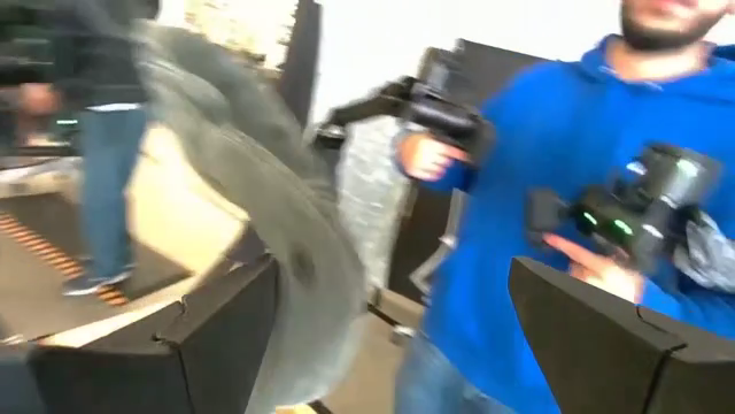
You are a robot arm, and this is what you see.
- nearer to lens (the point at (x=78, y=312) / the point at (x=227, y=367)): the point at (x=227, y=367)
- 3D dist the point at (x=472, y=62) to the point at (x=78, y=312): 2.42m
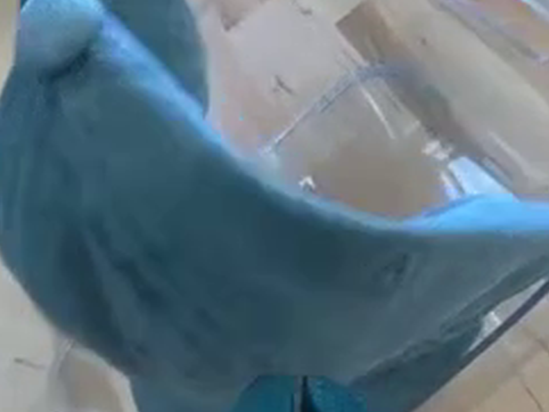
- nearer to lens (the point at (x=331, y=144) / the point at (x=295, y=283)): the point at (x=295, y=283)
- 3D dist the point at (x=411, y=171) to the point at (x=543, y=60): 0.07m
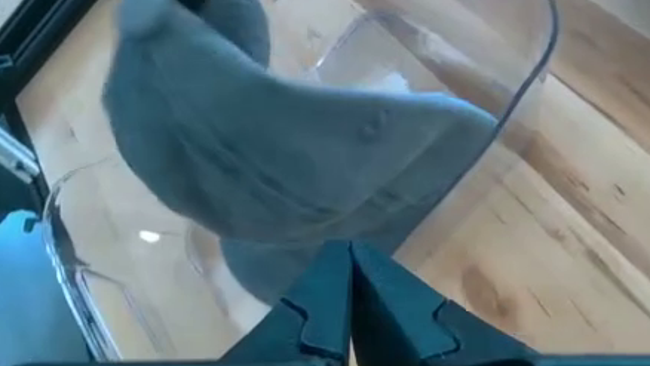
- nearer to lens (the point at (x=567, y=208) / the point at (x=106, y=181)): the point at (x=567, y=208)
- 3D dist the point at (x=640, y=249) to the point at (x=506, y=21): 0.15m
